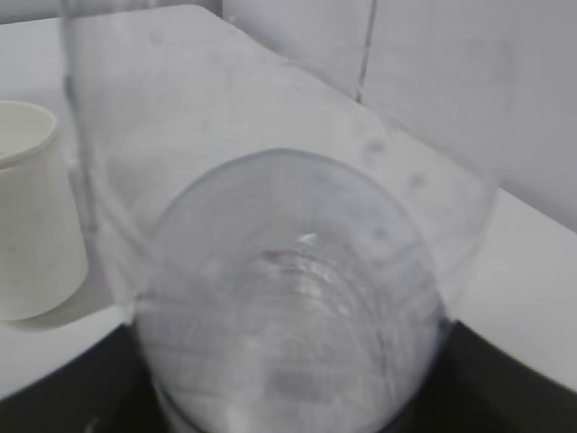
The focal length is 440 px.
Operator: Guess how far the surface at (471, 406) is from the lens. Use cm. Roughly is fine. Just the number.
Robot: 6
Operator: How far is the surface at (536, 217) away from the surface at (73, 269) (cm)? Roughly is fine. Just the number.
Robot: 32
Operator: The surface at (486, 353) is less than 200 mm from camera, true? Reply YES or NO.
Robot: YES
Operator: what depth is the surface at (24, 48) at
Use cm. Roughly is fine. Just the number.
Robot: 55
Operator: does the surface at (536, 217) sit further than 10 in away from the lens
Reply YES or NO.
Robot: YES
